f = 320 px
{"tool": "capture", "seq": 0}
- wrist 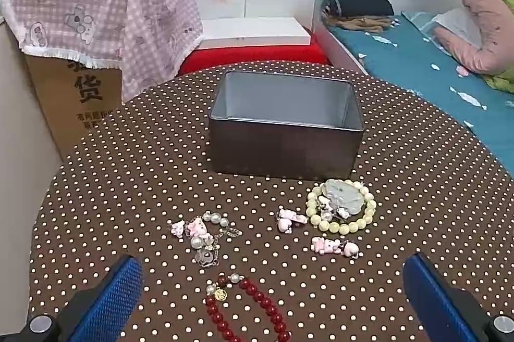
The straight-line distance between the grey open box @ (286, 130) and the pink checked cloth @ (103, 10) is 79.0 centimeters.
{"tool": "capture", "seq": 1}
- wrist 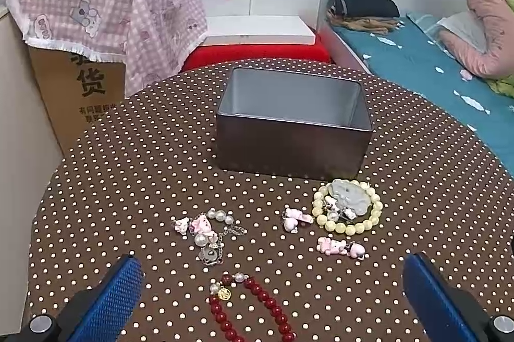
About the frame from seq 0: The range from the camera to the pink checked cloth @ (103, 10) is 74.5 centimeters.
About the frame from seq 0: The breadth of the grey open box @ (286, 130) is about 14.4 centimeters.
